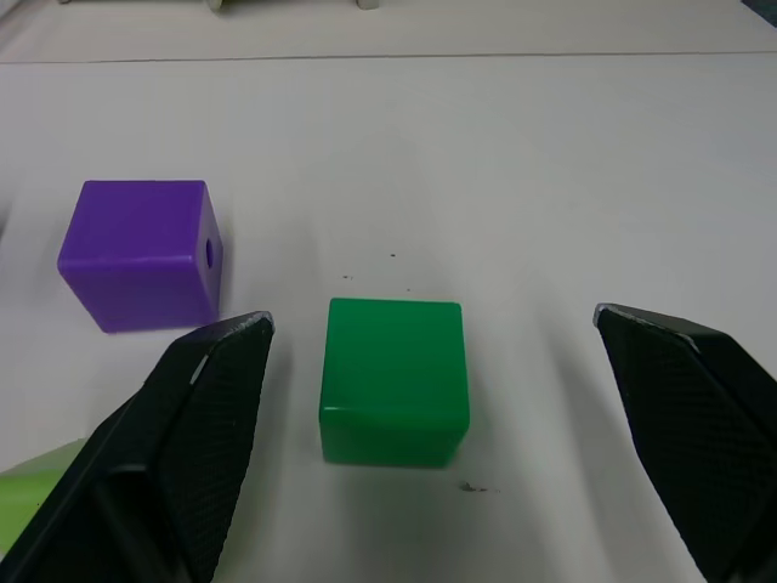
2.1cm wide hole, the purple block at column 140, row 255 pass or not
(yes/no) No.
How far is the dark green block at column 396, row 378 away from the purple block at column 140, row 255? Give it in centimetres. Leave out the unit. 7
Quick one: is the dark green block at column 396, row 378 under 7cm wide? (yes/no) Yes.
